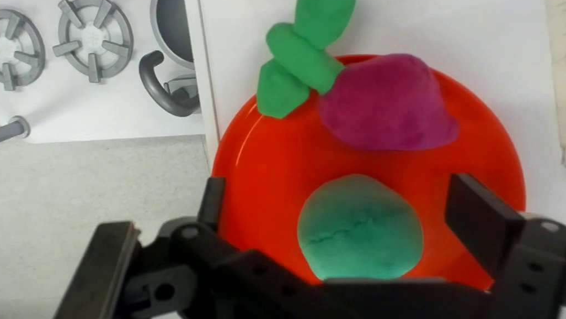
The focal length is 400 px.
[INFO] the spot at (486, 214) observed depth: 5.5 inches
[INFO] the green plush ball near (360, 229) camera distance: 8.1 inches
[INFO] the spot at (342, 69) distance from viewpoint: 8.5 inches
[INFO] the spot at (375, 187) observed depth: 8.9 inches
[INFO] greater camera distance (the spot at (284, 279), the spot at (54, 233)): The spot at (54, 233)
